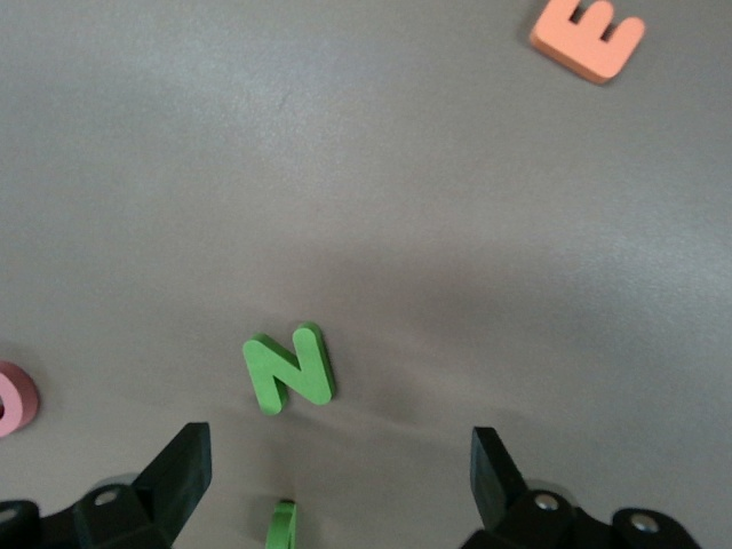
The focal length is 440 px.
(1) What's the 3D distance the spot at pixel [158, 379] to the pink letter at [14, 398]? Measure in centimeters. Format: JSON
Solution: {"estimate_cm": 5.8}
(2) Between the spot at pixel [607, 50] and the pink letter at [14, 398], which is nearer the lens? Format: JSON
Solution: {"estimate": "spot at pixel [607, 50]"}
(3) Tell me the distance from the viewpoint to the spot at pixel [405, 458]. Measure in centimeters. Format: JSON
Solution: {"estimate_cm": 18.2}
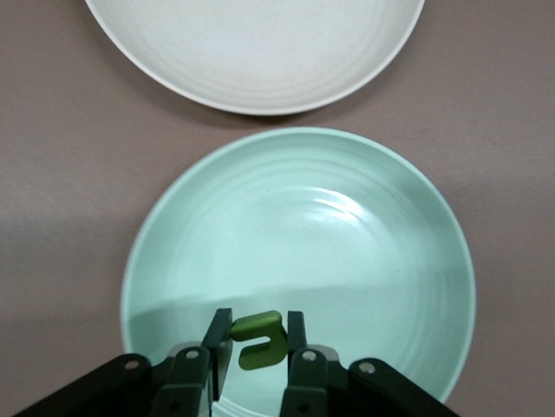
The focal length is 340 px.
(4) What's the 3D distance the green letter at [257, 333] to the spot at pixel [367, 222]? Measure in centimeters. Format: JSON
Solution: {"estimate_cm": 10.0}
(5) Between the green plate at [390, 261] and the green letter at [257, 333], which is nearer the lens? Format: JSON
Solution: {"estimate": "green letter"}
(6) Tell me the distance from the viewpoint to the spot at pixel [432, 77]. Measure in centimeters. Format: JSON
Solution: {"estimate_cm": 21.9}
